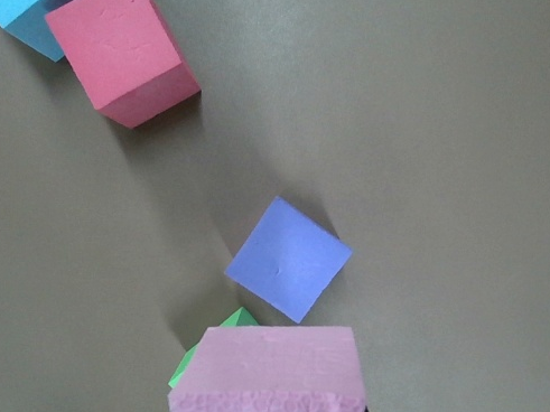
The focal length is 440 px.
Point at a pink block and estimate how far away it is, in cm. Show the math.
Location: (119, 44)
Opposite edges: (79, 77), (168, 28)
Size in pixels = √((168 − 79)² + (77 − 28)²) = 102 px
Physical size ≈ 6.0 cm
Distance from the camera = focal length × physical size / size in pixels = 440 × 6.0 / 102 = 25.9 cm
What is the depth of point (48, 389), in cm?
34.5
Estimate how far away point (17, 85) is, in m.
0.309
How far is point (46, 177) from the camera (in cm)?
31.9
